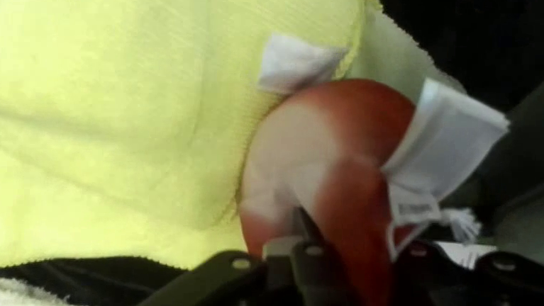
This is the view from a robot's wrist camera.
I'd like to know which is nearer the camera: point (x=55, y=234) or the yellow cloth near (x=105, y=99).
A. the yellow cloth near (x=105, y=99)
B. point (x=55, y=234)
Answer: A
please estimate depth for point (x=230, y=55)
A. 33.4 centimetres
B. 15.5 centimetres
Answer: B
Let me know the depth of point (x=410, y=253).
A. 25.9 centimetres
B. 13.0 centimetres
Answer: B
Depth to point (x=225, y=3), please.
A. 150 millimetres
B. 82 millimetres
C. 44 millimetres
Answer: A
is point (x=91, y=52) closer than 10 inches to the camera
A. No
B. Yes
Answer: B
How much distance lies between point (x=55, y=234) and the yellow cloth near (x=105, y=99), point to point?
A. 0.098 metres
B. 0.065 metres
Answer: A
